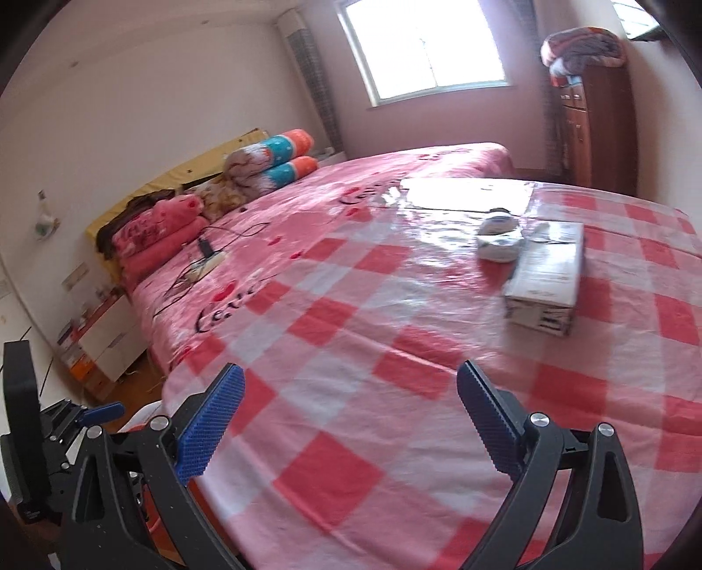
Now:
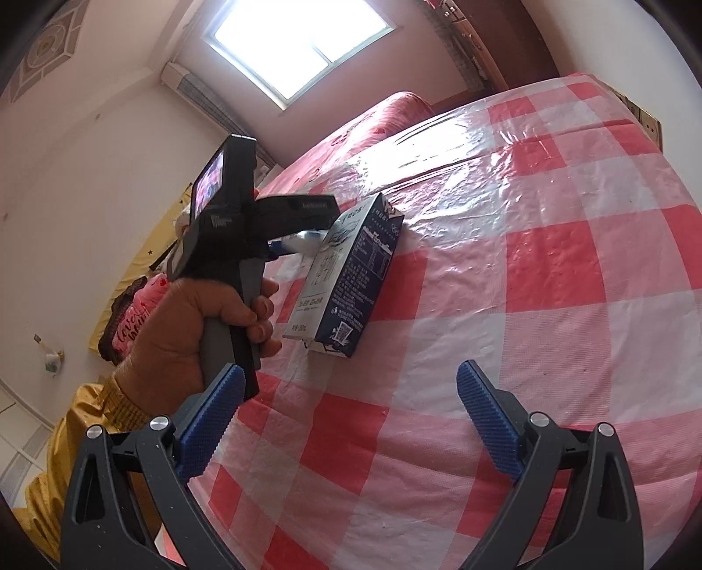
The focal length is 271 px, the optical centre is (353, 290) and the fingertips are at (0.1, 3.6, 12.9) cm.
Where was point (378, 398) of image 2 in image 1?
[597, 373]
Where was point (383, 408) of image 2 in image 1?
[602, 381]
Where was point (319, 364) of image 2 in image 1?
[525, 336]
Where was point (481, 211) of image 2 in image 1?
[637, 273]
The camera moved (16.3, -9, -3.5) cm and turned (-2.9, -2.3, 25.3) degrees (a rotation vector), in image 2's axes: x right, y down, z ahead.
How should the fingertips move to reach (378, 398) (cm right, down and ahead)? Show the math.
In image 1: (597, 373)
Lens distortion: too large to triangulate
Depth by eye ≈ 14.8 cm
Right of the camera ≈ 1.5 cm
Down from the camera ≈ 6.3 cm
Offset = (right, down, depth) - fingertips = (1.5, 6.3, 14.8) - (0.1, 3.6, 12.9) = (1.4, 2.7, 1.9) cm
Would closing now pinch that exact spot? no
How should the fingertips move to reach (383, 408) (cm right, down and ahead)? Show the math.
In image 1: (602, 381)
Lens distortion: too large to triangulate
Depth by eye ≈ 14.2 cm
Right of the camera ≈ 1.7 cm
Down from the camera ≈ 6.7 cm
Offset = (right, down, depth) - fingertips = (1.7, 6.7, 14.2) - (0.1, 3.6, 12.9) = (1.6, 3.1, 1.3) cm
Would closing now pinch that exact spot? no
